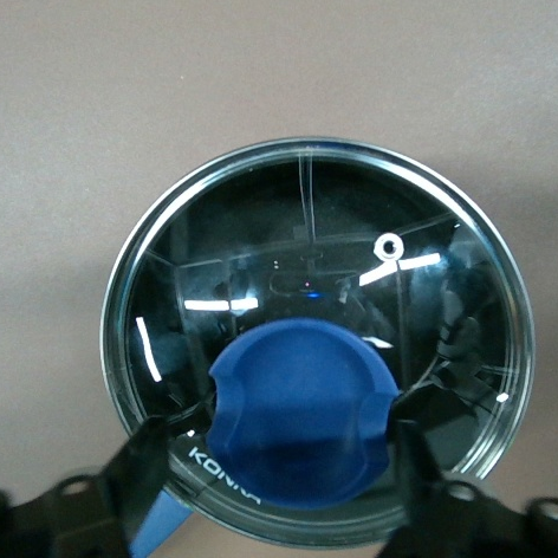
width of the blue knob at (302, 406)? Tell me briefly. The real-world width of the blue knob at (302, 406) is close to 0.051 m.
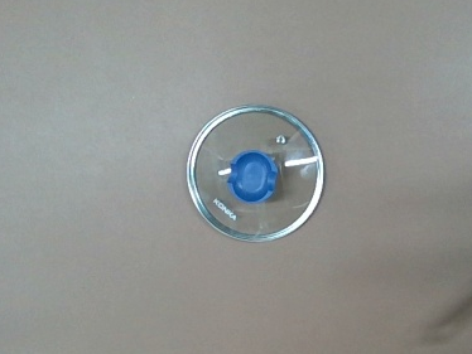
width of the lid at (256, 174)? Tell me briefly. The real-world width of the lid at (256, 174) is close to 0.170 m.
